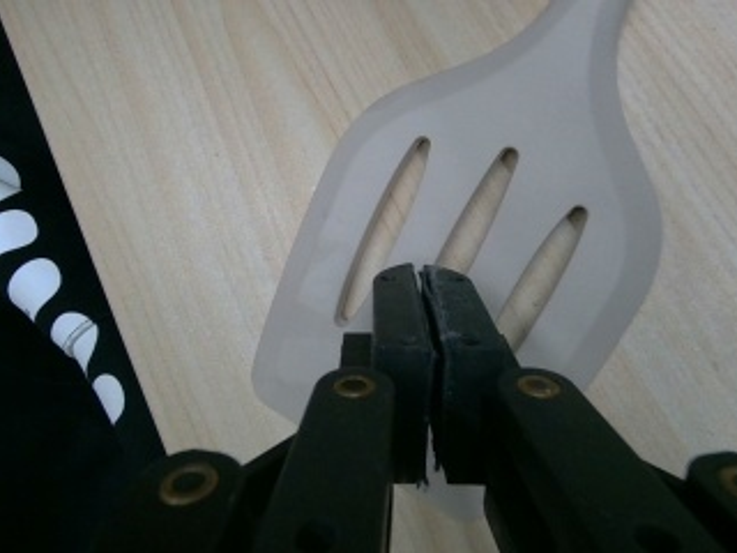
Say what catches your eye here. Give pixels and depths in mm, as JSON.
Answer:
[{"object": "slotted blade", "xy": [579, 173], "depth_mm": 114}]

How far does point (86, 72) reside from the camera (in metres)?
0.144

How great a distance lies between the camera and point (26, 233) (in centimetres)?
14.8

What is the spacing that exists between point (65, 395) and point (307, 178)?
10.9 cm

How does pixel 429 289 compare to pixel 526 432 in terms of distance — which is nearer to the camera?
pixel 526 432

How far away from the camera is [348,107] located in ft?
0.418

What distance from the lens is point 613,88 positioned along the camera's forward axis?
115mm

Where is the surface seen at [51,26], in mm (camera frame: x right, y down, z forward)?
(-94, -74, 149)

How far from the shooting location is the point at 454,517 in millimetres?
108

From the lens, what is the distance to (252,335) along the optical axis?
12.4 centimetres

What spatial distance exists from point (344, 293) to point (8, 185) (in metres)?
0.116

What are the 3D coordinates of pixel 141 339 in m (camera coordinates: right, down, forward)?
(-0.059, 0.016, 0.130)

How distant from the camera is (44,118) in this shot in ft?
0.474

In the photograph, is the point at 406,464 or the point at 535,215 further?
the point at 535,215

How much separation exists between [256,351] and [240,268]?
2.1cm

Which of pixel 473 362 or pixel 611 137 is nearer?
pixel 473 362

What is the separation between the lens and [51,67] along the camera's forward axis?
147mm

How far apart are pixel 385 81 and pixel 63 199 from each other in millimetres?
104
